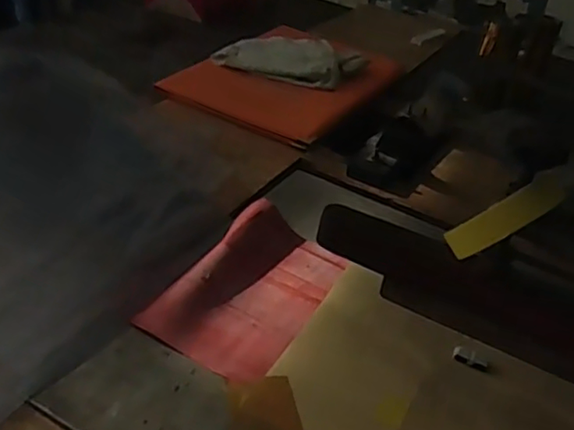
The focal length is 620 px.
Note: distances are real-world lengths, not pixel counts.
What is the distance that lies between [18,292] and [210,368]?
0.159 meters

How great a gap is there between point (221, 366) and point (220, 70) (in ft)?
1.791

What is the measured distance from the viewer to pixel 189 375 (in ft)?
1.551

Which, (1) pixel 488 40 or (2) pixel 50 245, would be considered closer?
(2) pixel 50 245

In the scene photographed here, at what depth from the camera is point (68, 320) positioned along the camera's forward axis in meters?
0.491

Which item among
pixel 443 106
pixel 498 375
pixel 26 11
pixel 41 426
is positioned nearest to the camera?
pixel 41 426

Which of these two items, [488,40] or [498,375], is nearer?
[498,375]

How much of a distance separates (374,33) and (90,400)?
96.1 cm

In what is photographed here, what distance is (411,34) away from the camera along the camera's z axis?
120.9 centimetres

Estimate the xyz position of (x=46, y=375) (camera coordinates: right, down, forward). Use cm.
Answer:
(-17.6, 11.7, 46.2)

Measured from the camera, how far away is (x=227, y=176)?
0.697 m

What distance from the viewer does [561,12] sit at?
1.621 metres

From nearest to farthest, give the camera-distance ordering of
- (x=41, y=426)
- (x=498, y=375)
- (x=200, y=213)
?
1. (x=41, y=426)
2. (x=498, y=375)
3. (x=200, y=213)

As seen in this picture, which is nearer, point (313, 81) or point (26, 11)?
point (313, 81)

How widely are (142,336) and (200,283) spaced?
0.226 feet

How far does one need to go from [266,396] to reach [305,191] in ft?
0.973

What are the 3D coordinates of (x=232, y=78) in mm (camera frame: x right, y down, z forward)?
(-78, -198, 899)

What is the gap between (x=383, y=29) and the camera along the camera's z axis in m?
1.223

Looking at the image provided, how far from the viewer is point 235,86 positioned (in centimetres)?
87.7

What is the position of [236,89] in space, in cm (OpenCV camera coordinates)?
(-7.0, -17.4, 86.7)

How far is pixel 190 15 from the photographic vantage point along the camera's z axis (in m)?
1.180

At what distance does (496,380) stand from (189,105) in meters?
0.516

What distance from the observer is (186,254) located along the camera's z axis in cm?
59.0
